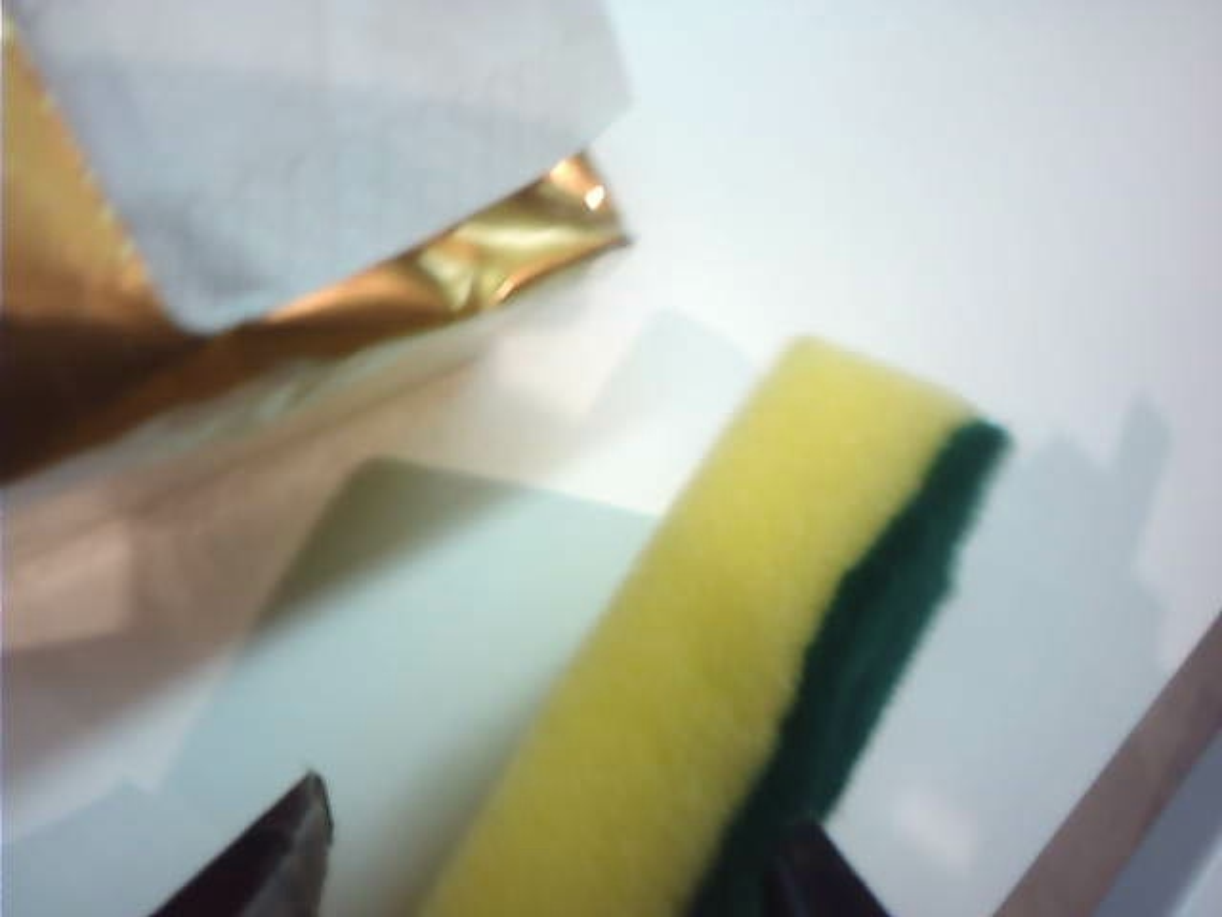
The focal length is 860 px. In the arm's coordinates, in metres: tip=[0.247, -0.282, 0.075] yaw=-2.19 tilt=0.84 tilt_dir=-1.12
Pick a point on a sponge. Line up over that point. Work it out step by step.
Sponge: at (711, 717)
Going straight down, the gripper lands at: (422, 753)
Gap right in the picture: about 0.055 m
Gap up in the picture: about 0.004 m
Picture right, in the arm's axes = (cos(yaw), sin(yaw)) = (cos(-2.19), sin(-2.19)) = (-0.580, -0.814)
Picture up, in the arm's axes = (-sin(yaw), cos(yaw)) = (0.814, -0.580)
Move = gap right * picture right + gap up * picture up = 0.055 * (-0.580, -0.814) + 0.004 * (0.814, -0.580) = (-0.029, -0.047) m
New position = tip + move = (0.247, -0.282) + (-0.029, -0.047) = (0.218, -0.329) m
Distance to move = sqrt((-0.029)^2 + (-0.047)^2) = 0.055 m
Lined up already (within 0.02 m)? 0.055 >= 0.02, so no
